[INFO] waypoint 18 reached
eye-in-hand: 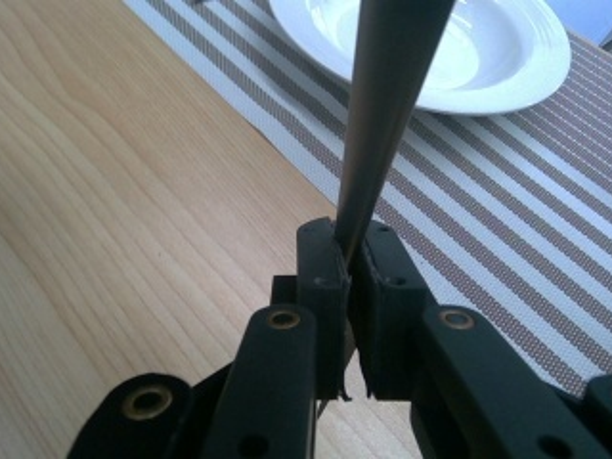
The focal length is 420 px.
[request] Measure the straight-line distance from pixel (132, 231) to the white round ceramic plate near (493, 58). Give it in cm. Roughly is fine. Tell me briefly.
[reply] 27 centimeters or so.
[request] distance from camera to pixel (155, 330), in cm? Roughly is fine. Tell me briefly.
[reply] About 18 centimeters.
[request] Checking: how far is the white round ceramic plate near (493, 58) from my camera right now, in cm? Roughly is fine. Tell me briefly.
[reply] Roughly 30 centimeters from the viewpoint.
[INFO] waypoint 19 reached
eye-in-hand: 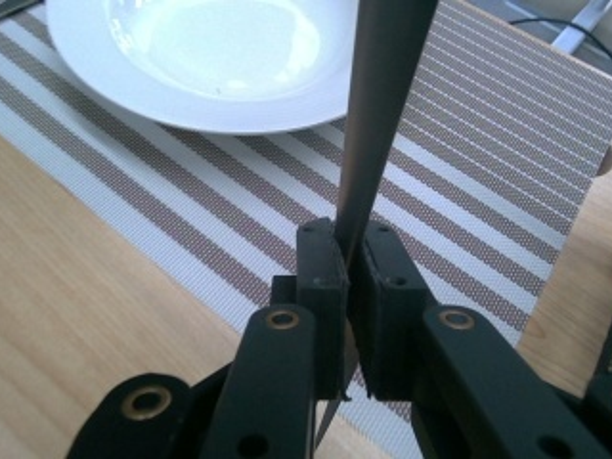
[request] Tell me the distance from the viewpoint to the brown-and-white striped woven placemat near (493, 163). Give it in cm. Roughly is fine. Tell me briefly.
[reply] 25 centimeters or so.
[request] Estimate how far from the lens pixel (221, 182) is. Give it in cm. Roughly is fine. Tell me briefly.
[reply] Maybe 22 centimeters.
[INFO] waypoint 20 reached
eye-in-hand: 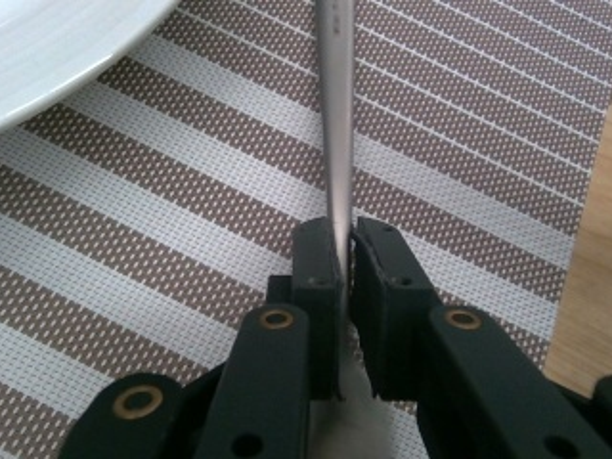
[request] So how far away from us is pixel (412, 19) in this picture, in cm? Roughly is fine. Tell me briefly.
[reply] Looks like 14 centimeters.
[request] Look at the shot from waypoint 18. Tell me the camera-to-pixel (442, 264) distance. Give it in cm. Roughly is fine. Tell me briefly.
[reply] Roughly 22 centimeters from the viewpoint.
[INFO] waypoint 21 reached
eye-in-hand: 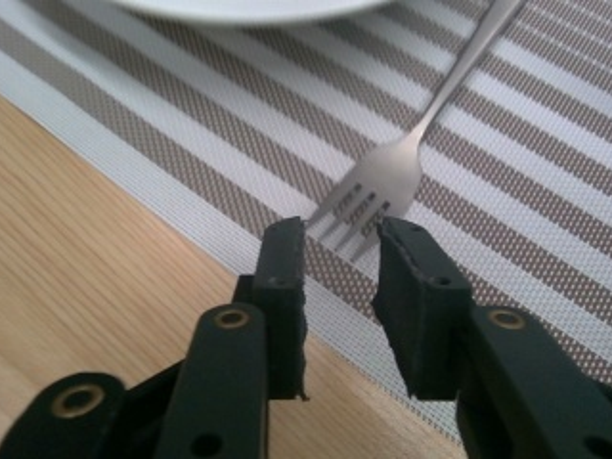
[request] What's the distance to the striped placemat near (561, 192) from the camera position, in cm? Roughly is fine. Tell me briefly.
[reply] The striped placemat near (561, 192) sits about 15 centimeters away.
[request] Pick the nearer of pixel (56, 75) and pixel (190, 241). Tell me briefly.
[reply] I'd say pixel (190, 241).
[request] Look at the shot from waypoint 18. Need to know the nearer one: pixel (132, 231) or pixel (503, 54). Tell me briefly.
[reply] Pixel (132, 231) is closest.
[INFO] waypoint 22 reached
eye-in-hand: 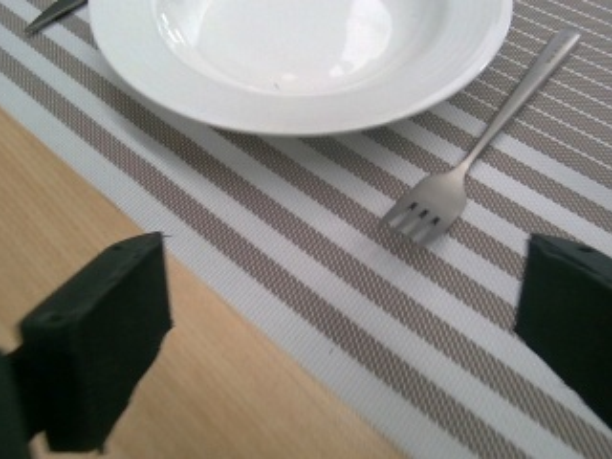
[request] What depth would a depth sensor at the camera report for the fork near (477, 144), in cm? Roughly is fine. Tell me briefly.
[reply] It's about 20 centimeters away.
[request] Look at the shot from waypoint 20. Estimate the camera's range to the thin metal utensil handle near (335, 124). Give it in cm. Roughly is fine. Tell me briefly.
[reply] It's roughly 12 centimeters from the lens.
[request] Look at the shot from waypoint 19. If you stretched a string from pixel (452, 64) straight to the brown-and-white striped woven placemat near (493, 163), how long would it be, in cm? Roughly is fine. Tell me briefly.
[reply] Looks like 8 centimeters.
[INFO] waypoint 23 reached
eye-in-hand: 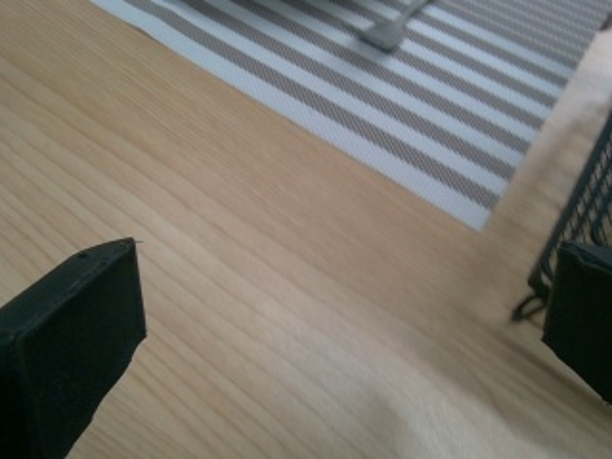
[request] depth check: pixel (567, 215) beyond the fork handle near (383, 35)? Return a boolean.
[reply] false
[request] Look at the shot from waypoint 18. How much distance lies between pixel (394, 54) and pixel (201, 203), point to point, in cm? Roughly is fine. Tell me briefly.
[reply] They're about 18 centimeters apart.
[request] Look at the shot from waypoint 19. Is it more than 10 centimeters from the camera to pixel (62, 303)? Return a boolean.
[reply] true
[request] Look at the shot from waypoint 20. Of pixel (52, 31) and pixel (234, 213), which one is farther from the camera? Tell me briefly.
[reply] Pixel (234, 213) lies farther out.
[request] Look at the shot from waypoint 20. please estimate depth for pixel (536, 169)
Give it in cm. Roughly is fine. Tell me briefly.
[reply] Somewhere near 13 centimeters.
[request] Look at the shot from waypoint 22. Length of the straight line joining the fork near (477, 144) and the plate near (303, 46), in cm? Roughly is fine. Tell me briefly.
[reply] Around 11 centimeters.
